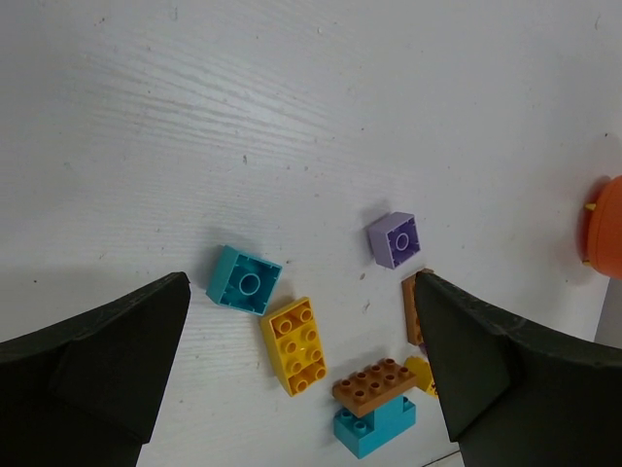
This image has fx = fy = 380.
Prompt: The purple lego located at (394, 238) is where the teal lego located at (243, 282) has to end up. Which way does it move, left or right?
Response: right

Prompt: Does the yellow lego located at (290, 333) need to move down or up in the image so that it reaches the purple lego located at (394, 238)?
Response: up

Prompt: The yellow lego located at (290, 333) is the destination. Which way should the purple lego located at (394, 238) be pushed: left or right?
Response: left

